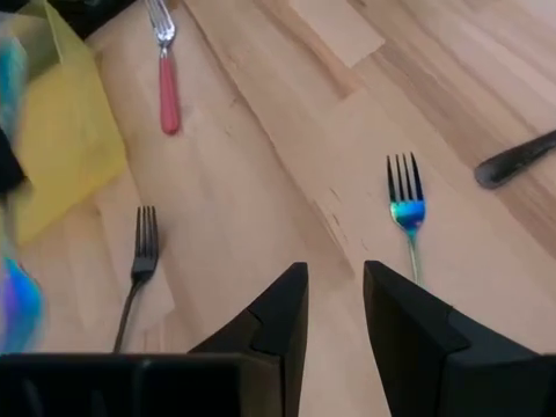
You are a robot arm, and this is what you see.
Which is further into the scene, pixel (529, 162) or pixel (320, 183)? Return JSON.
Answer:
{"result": "pixel (320, 183)"}
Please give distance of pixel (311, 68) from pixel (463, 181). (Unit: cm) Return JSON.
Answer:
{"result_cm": 17.8}
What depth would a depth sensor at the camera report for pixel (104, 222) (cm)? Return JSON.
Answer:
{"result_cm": 38.3}
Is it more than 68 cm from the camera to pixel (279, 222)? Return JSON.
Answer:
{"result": false}
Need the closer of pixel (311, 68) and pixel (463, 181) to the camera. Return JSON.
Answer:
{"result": "pixel (463, 181)"}
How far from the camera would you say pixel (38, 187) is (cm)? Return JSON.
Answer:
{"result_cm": 37.1}
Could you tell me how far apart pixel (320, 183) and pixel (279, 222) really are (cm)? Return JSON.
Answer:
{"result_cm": 4.6}
